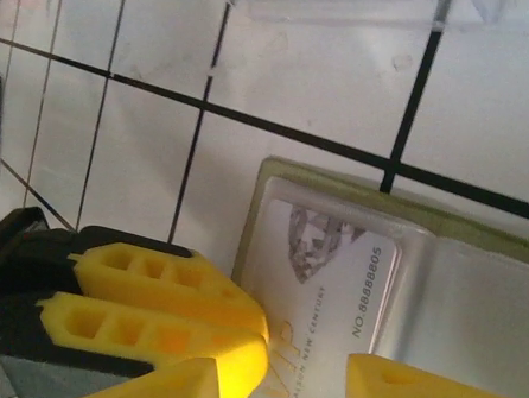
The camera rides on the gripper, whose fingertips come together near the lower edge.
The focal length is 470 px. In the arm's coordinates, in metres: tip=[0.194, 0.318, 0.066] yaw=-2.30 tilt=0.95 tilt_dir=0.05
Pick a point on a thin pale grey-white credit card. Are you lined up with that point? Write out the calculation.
Thin pale grey-white credit card: pixel (319, 272)
Spot straight below the gripper: (399, 353)
Error right in the picture ≈ -0.022 m
Error up in the picture ≈ 0.022 m
Picture right, in the arm's axes = (cos(yaw), sin(yaw)) = (cos(-2.30), sin(-2.30)) = (-0.666, -0.746)
Picture up, in the arm's axes = (-sin(yaw), cos(yaw)) = (0.746, -0.666)
Move = error right × picture right + error up × picture up = -0.022 × (-0.666, -0.746) + 0.022 × (0.746, -0.666) = (0.031, 0.002) m
Goal = tip + move = (0.194, 0.318) + (0.031, 0.002) = (0.225, 0.320) m
Distance to move = √(0.031² + 0.002²) = 0.031 m
Lined up (within 0.02 m)? 0.031 ≥ 0.02, so no
